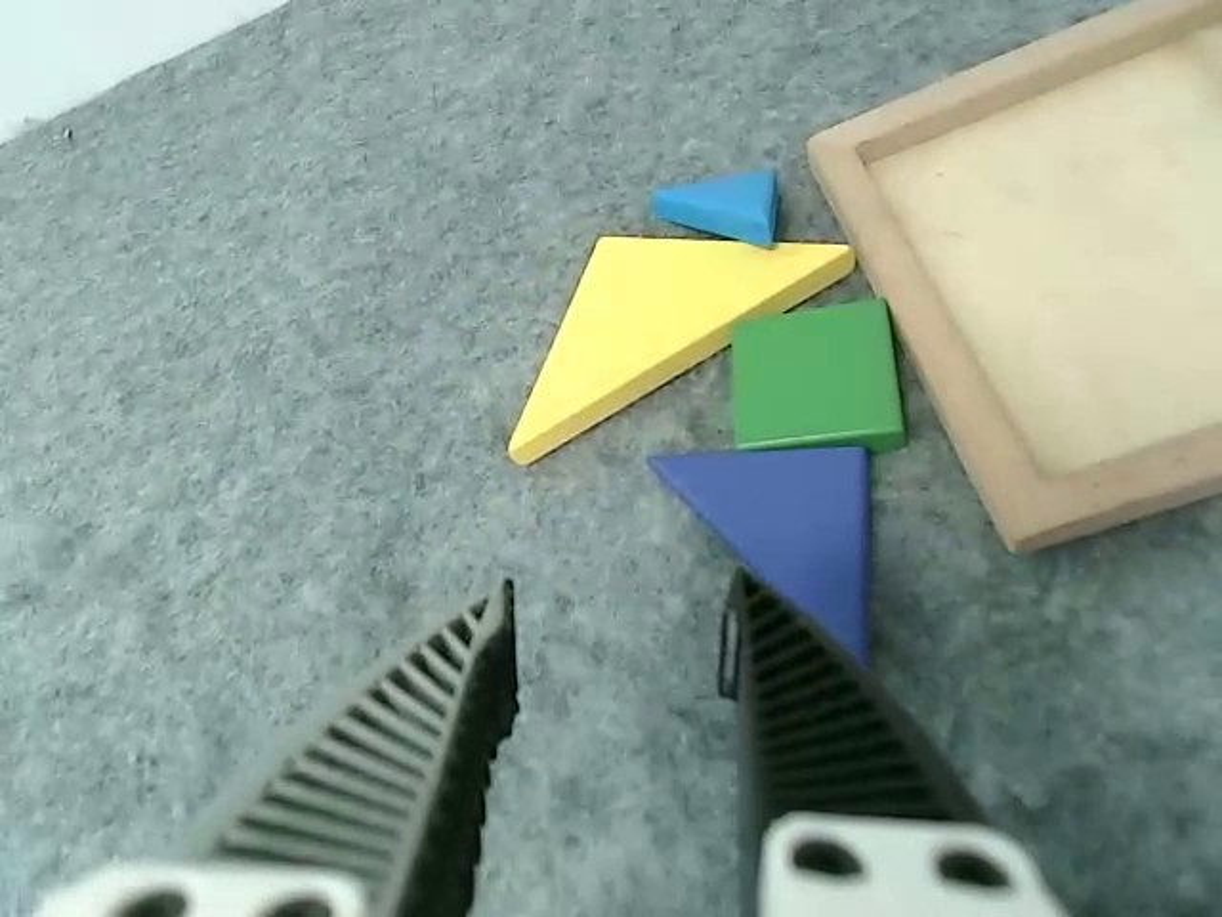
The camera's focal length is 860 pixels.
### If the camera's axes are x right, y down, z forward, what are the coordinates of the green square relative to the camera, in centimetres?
[4.3, -1.8, 17.9]

